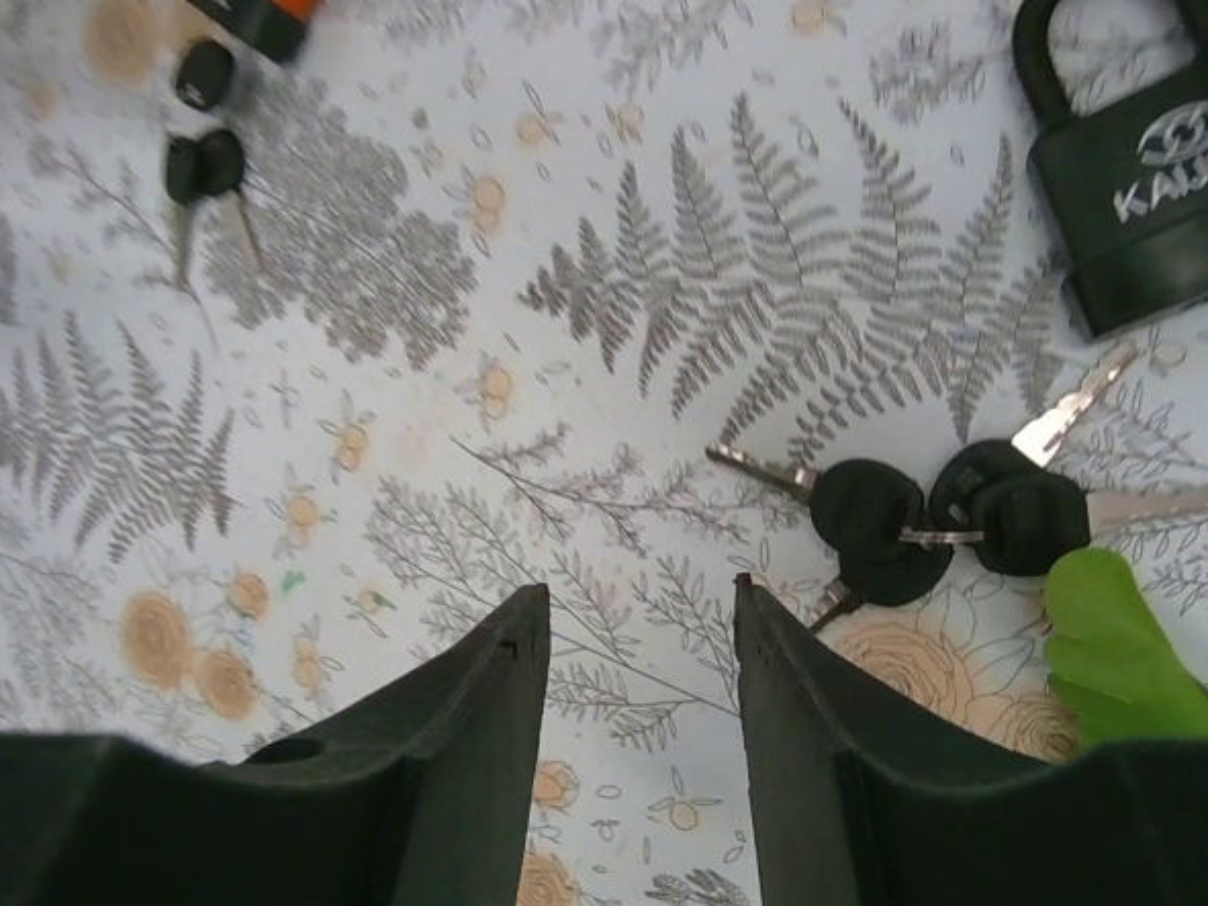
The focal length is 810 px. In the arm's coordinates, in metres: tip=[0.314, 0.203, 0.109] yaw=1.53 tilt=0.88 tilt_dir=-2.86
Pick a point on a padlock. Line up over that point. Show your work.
Padlock: at (1172, 189)
Where the gripper would land: (758, 550)
Gap right in the picture ~ 0.097 m
Gap up in the picture ~ 0.085 m
Picture right, in the arm's axes = (cos(yaw), sin(yaw)) = (cos(1.53), sin(1.53)) = (0.041, 0.999)
Picture up, in the arm's axes = (-sin(yaw), cos(yaw)) = (-0.999, 0.041)
Move = gap right * picture right + gap up * picture up = 0.097 * (0.041, 0.999) + 0.085 * (-0.999, 0.041) = (-0.081, 0.100) m
Goal = tip + move = (0.314, 0.203) + (-0.081, 0.100) = (0.233, 0.303) m
Length of the move = sqrt((-0.081)**2 + 0.100**2) = 0.129 m
Lined up before the move (within 0.02 m)? 0.129 >= 0.02, so no
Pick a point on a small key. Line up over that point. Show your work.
Small key: at (1037, 516)
Where the gripper would land: (758, 550)
Gap right in the picture ~ 0.073 m
Gap up in the picture ~ 0.013 m
Picture right, in the arm's axes = (cos(yaw), sin(yaw)) = (cos(1.53), sin(1.53)) = (0.041, 0.999)
Picture up, in the arm's axes = (-sin(yaw), cos(yaw)) = (-0.999, 0.041)
Move = gap right * picture right + gap up * picture up = 0.073 * (0.041, 0.999) + 0.013 * (-0.999, 0.041) = (-0.010, 0.073) m
Goal = tip + move = (0.314, 0.203) + (-0.010, 0.073) = (0.304, 0.276) m
Length of the move = sqrt((-0.010)**2 + 0.073**2) = 0.074 m
Lined up before the move (within 0.02 m)? 0.074 >= 0.02, so no
